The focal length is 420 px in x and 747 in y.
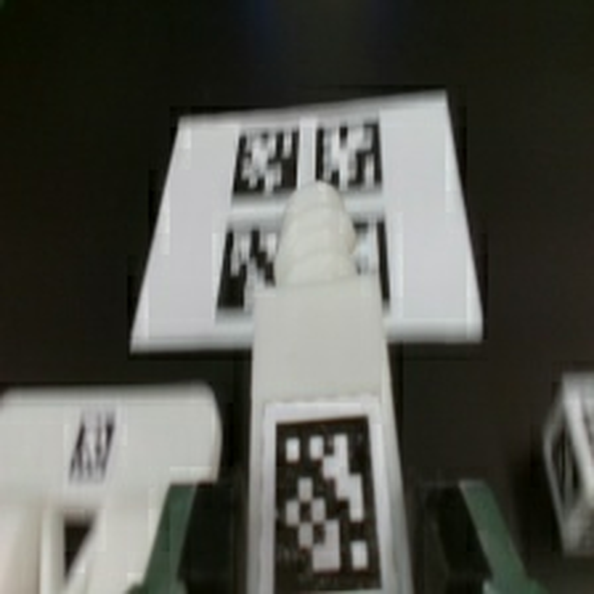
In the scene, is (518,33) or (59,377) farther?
(518,33)

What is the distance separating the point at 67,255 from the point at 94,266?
0.025m

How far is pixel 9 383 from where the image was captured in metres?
0.268

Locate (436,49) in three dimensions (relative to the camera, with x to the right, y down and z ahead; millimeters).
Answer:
(115, -117, 359)

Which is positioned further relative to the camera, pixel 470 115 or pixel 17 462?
pixel 470 115

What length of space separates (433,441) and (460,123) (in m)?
0.160

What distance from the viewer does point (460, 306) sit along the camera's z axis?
0.825 ft

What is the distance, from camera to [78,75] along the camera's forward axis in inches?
16.22

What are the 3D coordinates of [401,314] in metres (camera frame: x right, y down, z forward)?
(0.061, 0.008, 0.254)

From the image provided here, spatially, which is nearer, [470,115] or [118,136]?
[470,115]

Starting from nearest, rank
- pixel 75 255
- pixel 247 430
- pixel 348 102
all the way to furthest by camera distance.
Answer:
pixel 247 430 < pixel 75 255 < pixel 348 102

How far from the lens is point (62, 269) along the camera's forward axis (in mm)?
305

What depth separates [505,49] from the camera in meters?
0.348

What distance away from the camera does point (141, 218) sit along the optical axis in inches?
12.47

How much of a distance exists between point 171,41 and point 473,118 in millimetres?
286

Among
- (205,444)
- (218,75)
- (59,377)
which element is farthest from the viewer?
(218,75)

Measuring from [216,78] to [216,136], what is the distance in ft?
0.171

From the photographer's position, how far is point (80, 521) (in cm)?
22.1

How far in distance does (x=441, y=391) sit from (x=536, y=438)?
0.047 metres

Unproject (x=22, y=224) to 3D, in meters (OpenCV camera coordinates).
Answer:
(-0.219, -0.030, 0.330)

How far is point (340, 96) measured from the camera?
348 millimetres

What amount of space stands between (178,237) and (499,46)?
27.4cm

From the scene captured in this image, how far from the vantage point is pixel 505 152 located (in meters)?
0.300
